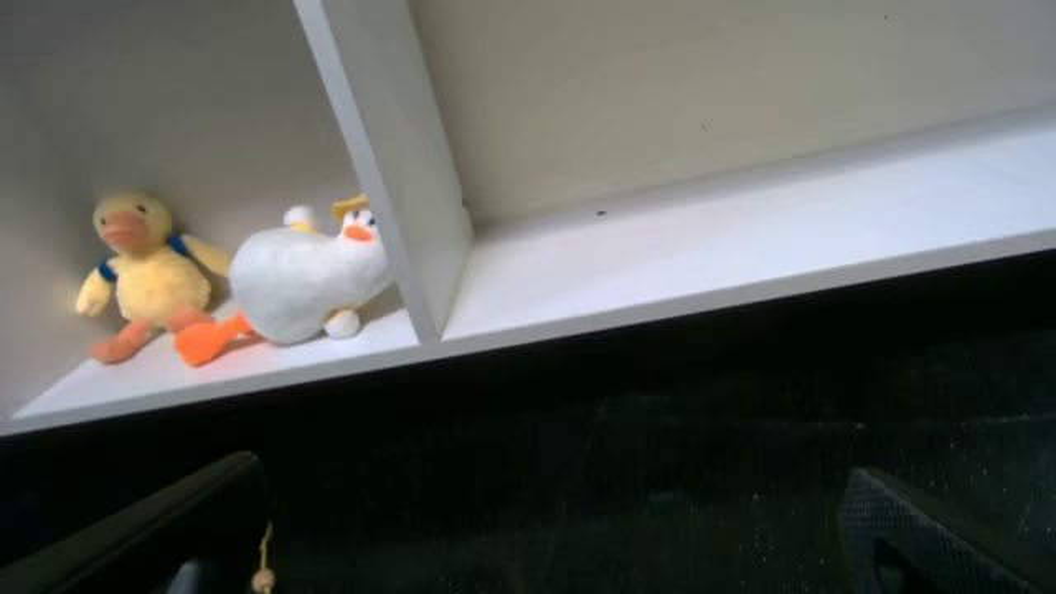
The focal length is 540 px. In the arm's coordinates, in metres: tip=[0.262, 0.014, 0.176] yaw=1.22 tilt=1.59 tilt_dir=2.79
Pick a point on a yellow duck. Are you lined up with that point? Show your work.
Yellow duck: at (146, 273)
Spot straight below the gripper: below the picture
Offset right in the picture ≈ -0.316 m
Offset up in the picture ≈ 0.303 m
Picture right, in the arm's axes = (cos(yaw), sin(yaw)) = (cos(1.22), sin(1.22)) = (0.344, 0.939)
Picture up, in the arm's axes = (-sin(yaw), cos(yaw)) = (-0.939, 0.344)
Move = offset right · picture right + offset up · picture up = -0.316 · (0.344, 0.939) + 0.303 · (-0.939, 0.344) = (-0.393, -0.192) m
Goal = tip + move = (0.262, 0.014) + (-0.393, -0.192) = (-0.131, -0.178) m
Length of the move = √((-0.393)² + (-0.192)²) = 0.437 m
Lined up (within 0.02 m)? 0.437 ≥ 0.02, so no
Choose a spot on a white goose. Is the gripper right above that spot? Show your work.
White goose: at (306, 281)
Spot straight below the gripper: below the picture
Offset right in the picture ≈ -0.153 m
Offset up in the picture ≈ 0.225 m
Picture right, in the arm's axes = (cos(yaw), sin(yaw)) = (cos(1.22), sin(1.22)) = (0.344, 0.939)
Picture up, in the arm's axes = (-sin(yaw), cos(yaw)) = (-0.939, 0.344)
Move = offset right · picture right + offset up · picture up = -0.153 · (0.344, 0.939) + 0.225 · (-0.939, 0.344) = (-0.264, -0.066) m
Goal = tip + move = (0.262, 0.014) + (-0.264, -0.066) = (-0.002, -0.052) m
Length of the move = √((-0.264)² + (-0.066)²) = 0.272 m
Lined up (within 0.02 m)? 0.272 ≥ 0.02, so no
